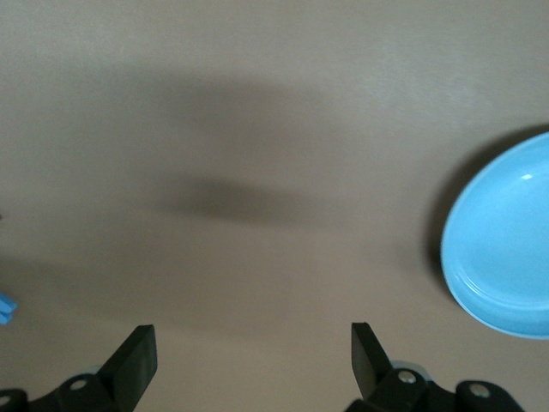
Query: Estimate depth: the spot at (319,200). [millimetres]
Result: I'd say 312 mm.
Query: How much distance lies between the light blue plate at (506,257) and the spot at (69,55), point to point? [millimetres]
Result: Approximately 437 mm.
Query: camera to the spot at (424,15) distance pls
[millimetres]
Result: I'd estimate 254 mm.
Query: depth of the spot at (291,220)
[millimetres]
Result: Roughly 321 mm from the viewpoint.
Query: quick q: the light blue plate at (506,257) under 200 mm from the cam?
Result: No.
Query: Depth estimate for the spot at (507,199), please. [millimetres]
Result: About 290 mm.
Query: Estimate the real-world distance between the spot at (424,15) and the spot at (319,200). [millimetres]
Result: I'd say 170 mm.
